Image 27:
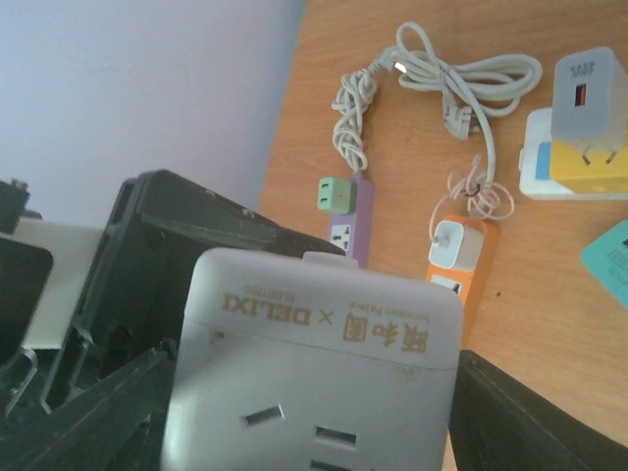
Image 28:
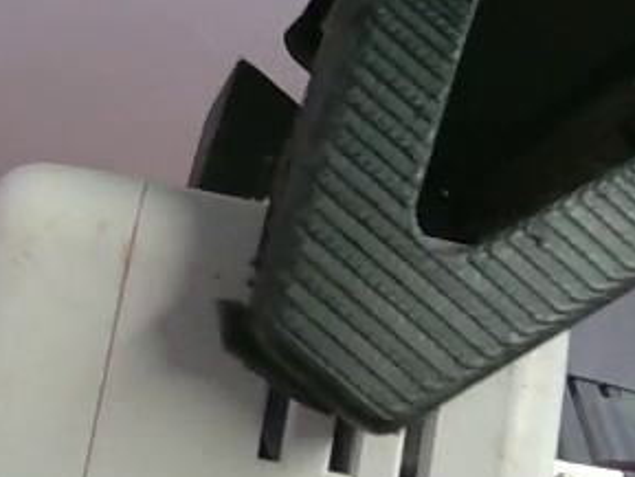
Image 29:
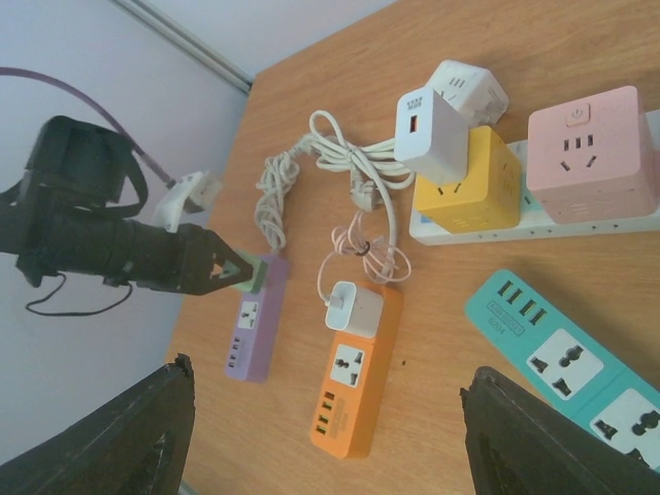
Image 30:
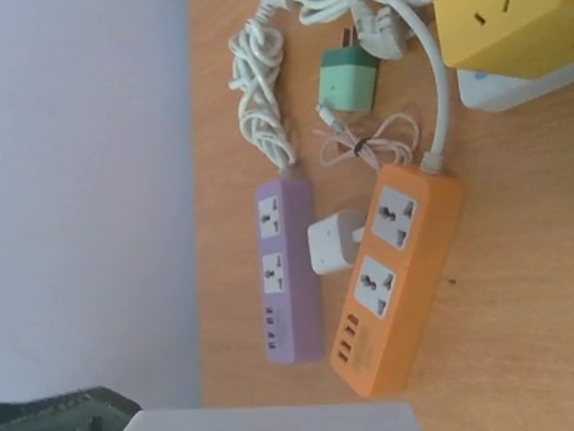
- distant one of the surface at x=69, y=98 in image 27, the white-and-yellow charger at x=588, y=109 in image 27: the surface at x=69, y=98 in image 27
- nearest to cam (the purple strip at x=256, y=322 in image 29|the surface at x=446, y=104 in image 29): the surface at x=446, y=104 in image 29
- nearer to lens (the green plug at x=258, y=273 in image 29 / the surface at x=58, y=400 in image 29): the green plug at x=258, y=273 in image 29
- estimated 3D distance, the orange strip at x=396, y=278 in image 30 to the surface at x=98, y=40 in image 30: 55.6 centimeters
